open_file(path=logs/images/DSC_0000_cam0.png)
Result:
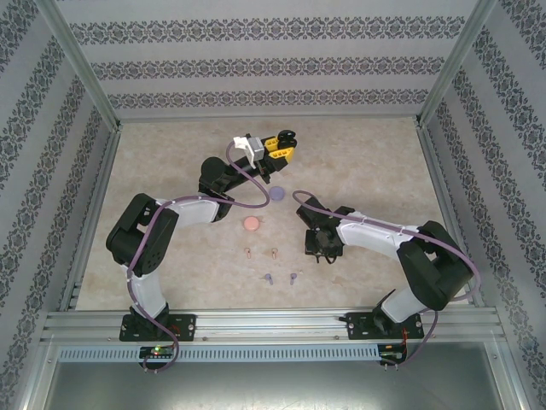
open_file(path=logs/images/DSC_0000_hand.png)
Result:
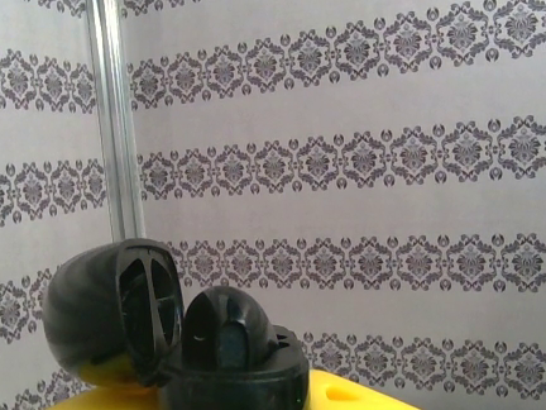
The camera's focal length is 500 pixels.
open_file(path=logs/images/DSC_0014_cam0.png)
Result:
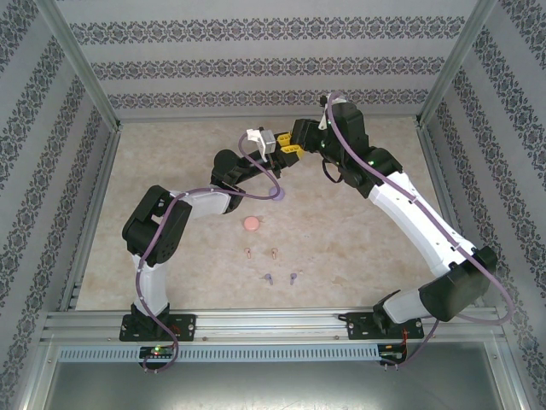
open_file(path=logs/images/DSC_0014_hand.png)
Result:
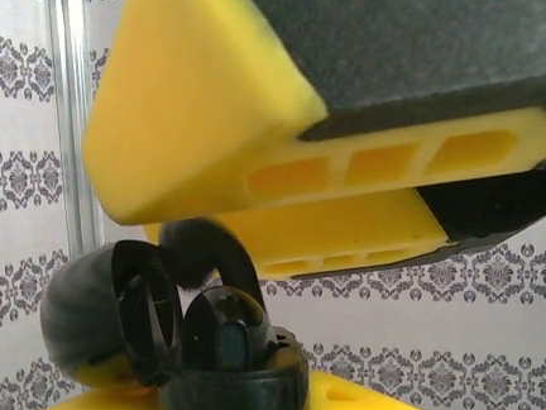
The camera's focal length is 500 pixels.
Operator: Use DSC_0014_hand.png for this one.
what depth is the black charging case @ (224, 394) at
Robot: ~65 millimeters.
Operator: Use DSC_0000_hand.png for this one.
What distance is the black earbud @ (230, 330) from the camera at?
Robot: ~72 millimeters.
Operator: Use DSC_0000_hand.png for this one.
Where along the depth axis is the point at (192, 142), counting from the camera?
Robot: ~708 millimeters.
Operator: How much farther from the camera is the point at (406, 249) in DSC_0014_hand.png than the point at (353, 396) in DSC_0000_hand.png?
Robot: 28 millimeters.
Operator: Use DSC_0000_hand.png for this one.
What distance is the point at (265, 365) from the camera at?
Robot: ~70 millimeters.
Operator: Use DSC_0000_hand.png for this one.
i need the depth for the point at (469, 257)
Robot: ~616 millimeters.
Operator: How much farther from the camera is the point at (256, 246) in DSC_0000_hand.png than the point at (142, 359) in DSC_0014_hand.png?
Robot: 626 millimeters.
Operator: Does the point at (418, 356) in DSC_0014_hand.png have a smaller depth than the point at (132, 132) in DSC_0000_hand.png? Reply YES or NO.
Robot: YES.
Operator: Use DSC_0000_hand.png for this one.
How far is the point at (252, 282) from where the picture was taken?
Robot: ~708 millimeters.
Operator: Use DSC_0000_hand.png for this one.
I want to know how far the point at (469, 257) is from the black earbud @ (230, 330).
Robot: ~597 millimeters.
